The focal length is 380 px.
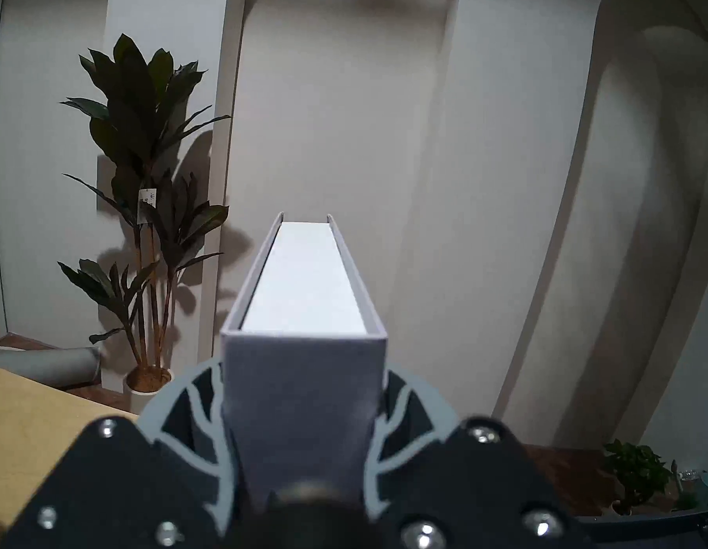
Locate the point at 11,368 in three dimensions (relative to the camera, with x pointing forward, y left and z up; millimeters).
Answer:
(1321, 1415, -417)

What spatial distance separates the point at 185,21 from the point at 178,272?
0.96 metres

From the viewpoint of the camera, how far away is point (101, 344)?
5.246 feet

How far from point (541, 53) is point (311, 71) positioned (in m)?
0.83

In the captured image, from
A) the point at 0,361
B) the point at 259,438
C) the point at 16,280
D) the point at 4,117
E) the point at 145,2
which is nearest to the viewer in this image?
the point at 259,438

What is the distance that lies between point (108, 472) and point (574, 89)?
1.59 metres

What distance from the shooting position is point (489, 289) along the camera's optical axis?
148.5cm

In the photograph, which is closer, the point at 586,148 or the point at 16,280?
the point at 586,148

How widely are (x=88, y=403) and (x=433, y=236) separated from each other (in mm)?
1180

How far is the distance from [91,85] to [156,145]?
645 mm

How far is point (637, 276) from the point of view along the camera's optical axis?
165.5 centimetres

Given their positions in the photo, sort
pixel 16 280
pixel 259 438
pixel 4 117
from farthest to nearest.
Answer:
1. pixel 16 280
2. pixel 4 117
3. pixel 259 438

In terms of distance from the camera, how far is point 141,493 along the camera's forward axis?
0.193 ft

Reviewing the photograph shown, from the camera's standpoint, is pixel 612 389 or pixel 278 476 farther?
pixel 612 389

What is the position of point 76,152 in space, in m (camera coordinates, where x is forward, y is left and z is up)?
(1.506, 1.261, 0.550)

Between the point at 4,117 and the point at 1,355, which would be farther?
the point at 4,117

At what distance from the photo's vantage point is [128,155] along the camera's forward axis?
3.785ft

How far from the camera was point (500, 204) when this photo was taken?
4.538ft

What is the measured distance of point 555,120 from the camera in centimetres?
128.8

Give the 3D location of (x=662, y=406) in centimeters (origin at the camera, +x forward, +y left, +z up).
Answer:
(163.0, -141.3, -60.7)

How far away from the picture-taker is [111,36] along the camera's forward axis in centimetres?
119.3

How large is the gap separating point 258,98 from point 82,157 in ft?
2.87

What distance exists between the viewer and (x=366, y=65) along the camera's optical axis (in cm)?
140.7
